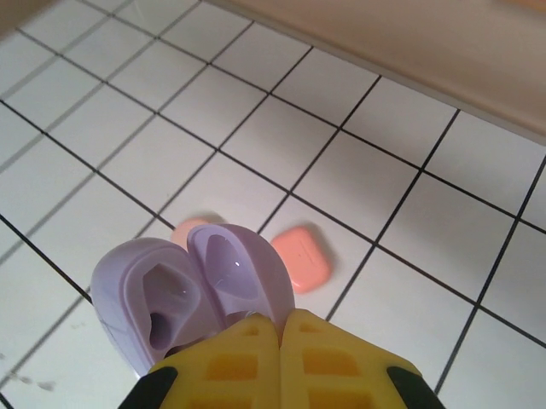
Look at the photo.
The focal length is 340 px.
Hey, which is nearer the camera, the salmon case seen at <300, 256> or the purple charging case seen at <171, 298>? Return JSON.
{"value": "purple charging case"}
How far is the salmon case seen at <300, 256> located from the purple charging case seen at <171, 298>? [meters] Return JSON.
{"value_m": 0.225}
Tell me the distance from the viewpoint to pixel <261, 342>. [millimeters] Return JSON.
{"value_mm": 73}
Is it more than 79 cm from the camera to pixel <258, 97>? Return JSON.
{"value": false}
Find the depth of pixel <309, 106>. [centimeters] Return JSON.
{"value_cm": 40.1}
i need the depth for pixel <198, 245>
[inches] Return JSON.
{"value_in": 3.3}
